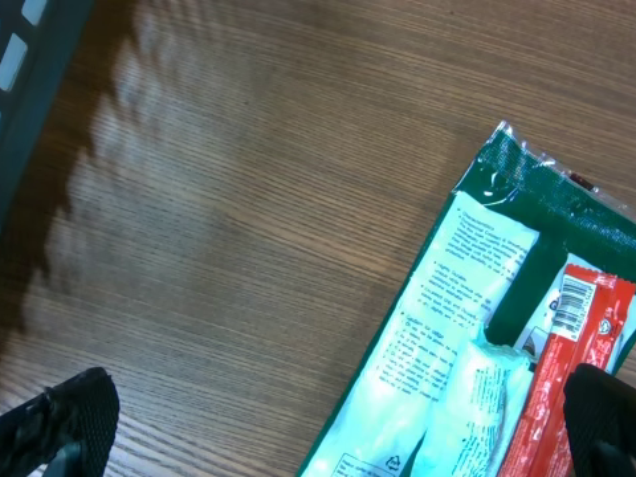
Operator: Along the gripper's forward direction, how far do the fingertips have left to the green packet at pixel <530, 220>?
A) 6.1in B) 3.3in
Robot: A
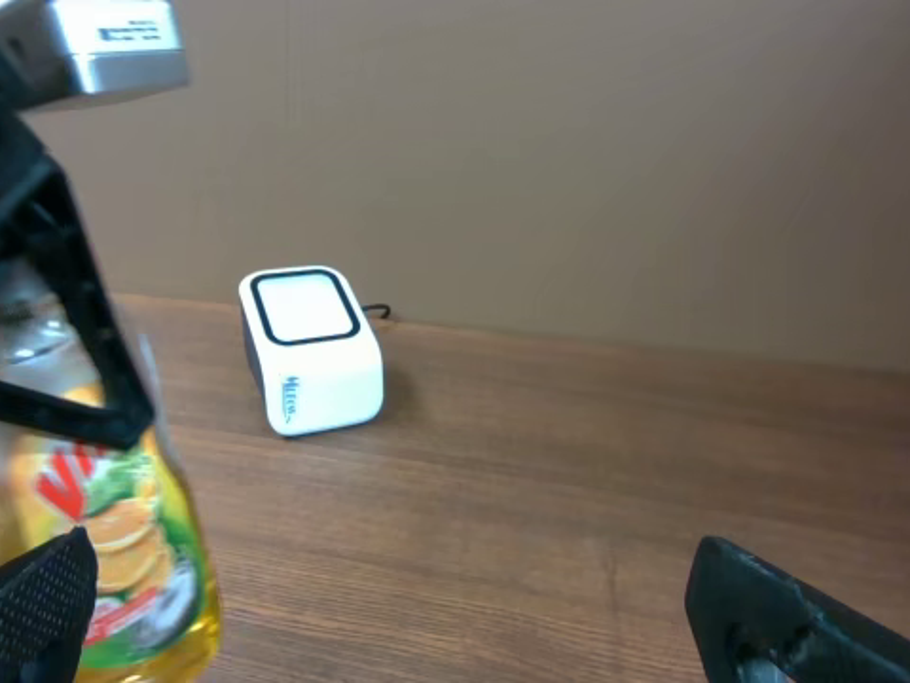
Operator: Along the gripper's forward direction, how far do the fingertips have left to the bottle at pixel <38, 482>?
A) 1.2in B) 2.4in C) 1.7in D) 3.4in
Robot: B
